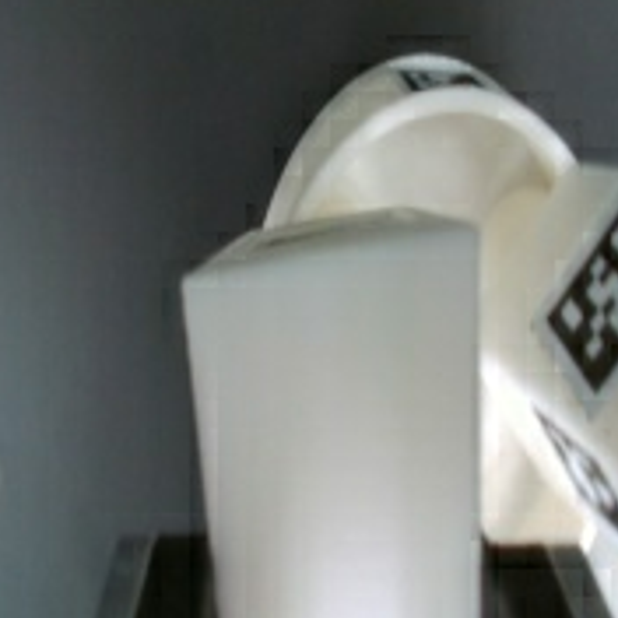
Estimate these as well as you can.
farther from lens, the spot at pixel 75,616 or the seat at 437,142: The spot at pixel 75,616
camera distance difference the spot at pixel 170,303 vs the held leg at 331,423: 9 cm
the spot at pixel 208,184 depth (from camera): 16 cm
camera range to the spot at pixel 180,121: 16 cm
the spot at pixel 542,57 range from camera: 16 cm
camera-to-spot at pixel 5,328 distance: 17 cm
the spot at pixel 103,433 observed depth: 18 cm
